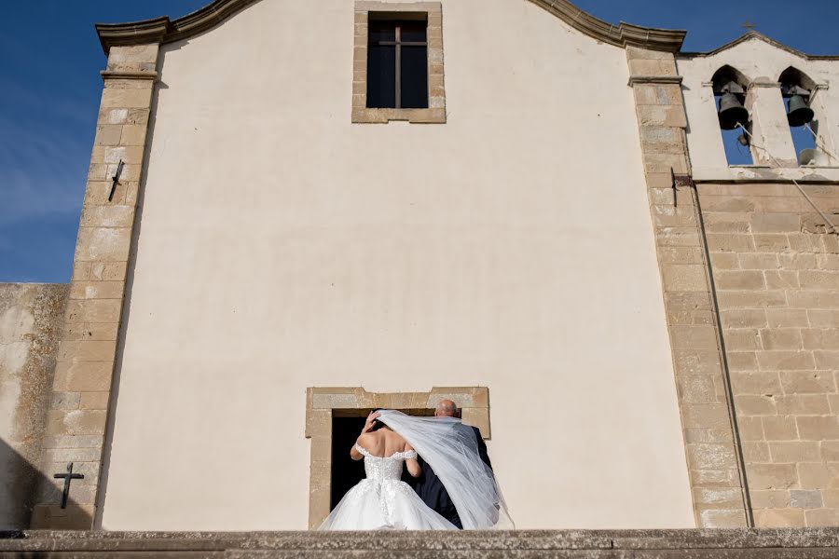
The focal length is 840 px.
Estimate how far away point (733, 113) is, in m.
8.133
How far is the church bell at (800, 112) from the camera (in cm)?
813.3
